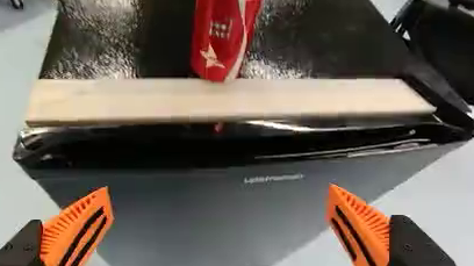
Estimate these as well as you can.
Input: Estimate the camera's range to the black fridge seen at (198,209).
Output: Estimated at 35.7cm.
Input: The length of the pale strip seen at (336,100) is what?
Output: My estimate is 42.0cm.
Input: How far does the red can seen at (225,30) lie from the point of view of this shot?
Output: Its depth is about 24.5cm.
